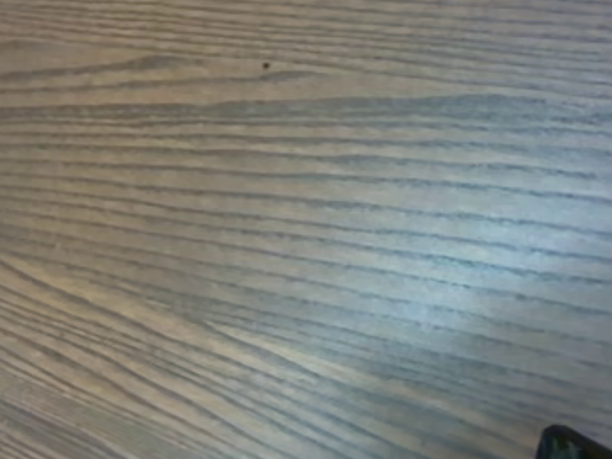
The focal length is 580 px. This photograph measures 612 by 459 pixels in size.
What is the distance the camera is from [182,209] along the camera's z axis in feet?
0.890

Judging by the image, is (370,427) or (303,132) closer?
(370,427)

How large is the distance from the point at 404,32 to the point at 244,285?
128mm

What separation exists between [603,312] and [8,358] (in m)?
0.277

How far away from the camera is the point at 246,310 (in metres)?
0.254

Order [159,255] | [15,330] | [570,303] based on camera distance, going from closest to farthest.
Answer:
[570,303], [159,255], [15,330]

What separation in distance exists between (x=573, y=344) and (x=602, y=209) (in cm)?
5.0

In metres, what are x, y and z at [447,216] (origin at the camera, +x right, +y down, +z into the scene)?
(0.055, -0.005, 0.234)

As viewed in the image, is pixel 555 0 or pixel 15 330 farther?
pixel 15 330

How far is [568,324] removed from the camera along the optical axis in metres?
0.216

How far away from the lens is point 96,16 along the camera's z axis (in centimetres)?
30.3

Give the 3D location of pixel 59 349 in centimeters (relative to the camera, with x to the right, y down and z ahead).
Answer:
(-12.5, 6.1, 28.2)

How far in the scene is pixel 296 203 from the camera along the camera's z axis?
254mm

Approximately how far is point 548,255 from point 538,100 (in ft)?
0.196

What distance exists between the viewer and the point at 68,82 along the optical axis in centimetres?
30.3

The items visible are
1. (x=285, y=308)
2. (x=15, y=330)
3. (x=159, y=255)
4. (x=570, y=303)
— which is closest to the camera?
(x=570, y=303)

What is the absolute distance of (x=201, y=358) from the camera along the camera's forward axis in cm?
25.8

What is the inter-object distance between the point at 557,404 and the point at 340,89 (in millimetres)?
151

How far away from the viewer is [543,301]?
220 mm

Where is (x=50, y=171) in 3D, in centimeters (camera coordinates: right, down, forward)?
(-13.7, -3.1, 29.9)

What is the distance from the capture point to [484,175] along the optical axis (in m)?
0.232

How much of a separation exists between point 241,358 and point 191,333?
1.07 inches
